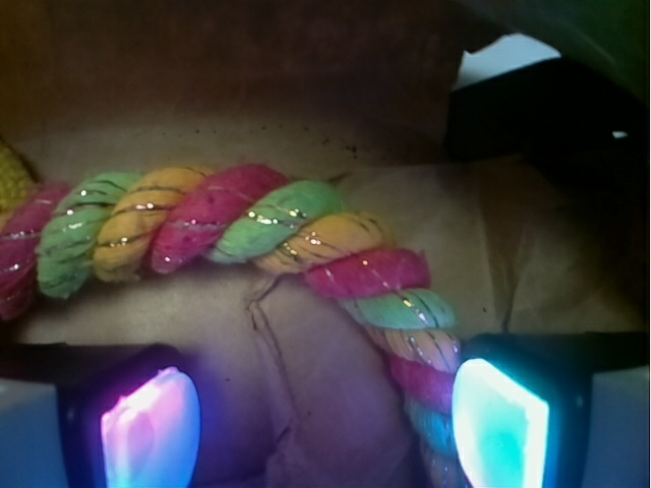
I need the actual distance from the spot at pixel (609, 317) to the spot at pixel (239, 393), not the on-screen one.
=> 84 mm.
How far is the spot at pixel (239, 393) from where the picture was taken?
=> 68 mm.
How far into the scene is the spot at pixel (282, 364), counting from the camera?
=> 70 mm.
